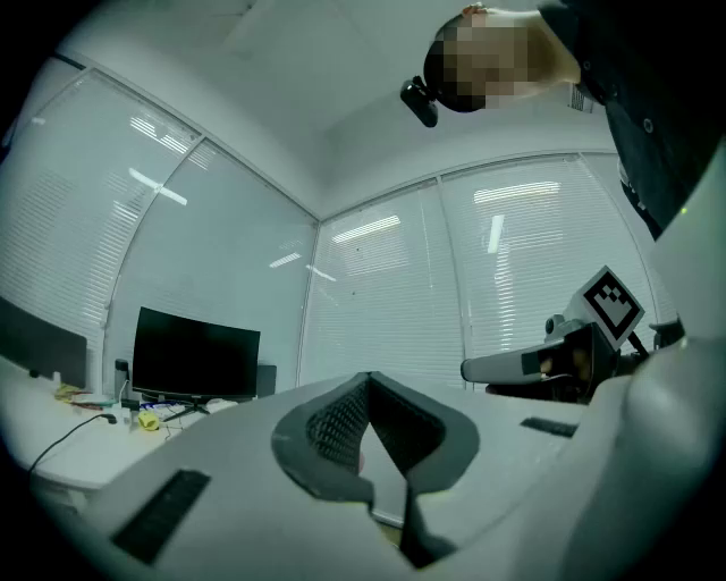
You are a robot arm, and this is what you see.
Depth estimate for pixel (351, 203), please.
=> 158.0 centimetres.
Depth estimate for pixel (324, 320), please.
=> 132.2 centimetres.
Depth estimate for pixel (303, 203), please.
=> 158.2 centimetres.
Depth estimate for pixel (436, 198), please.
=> 113.3 centimetres.
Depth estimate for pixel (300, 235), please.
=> 152.7 centimetres.
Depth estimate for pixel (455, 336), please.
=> 82.1 centimetres.
